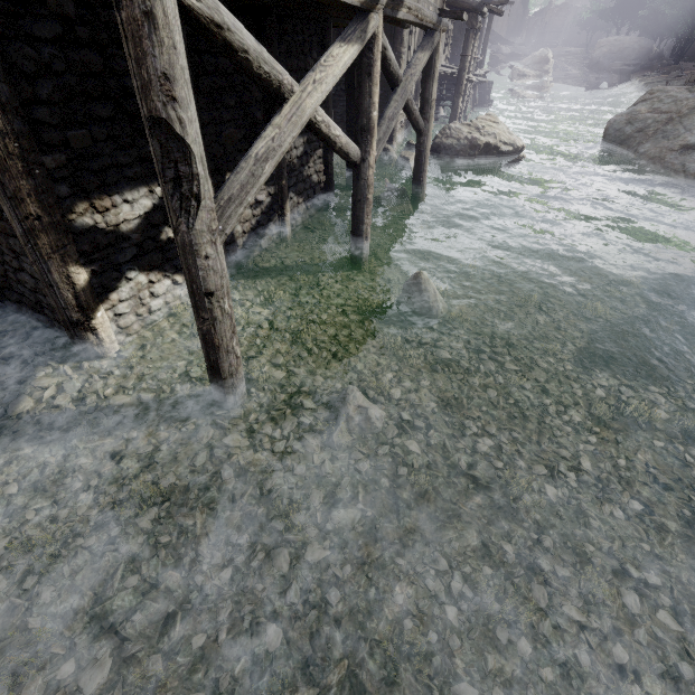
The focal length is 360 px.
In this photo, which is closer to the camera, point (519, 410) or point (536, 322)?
point (519, 410)

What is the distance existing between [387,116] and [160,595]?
28.3ft

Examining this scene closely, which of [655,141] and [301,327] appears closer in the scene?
[301,327]

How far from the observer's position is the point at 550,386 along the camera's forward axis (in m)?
5.85

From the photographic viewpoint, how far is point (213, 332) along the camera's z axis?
415cm

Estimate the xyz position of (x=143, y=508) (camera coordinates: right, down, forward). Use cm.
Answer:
(-216, 171, 377)

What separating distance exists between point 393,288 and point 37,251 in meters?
5.90

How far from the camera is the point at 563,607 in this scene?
11.4ft

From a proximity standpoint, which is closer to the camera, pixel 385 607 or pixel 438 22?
pixel 385 607

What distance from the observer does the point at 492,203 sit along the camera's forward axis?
39.6 feet

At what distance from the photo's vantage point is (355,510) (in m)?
4.05

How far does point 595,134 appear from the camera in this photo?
22226 millimetres

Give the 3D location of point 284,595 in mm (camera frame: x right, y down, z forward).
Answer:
(-592, 2343, 3367)

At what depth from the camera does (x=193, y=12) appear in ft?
10.0

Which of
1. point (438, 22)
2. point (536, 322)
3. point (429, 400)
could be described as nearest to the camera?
point (429, 400)

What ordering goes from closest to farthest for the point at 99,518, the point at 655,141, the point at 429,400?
the point at 99,518, the point at 429,400, the point at 655,141

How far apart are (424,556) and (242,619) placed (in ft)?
6.04

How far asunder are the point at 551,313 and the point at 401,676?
22.4ft

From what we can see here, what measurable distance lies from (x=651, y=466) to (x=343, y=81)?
1619cm

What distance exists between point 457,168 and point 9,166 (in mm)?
14019

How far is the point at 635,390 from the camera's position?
592 centimetres

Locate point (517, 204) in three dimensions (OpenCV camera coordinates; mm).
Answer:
(5933, -5000, 12576)

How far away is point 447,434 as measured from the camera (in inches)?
196
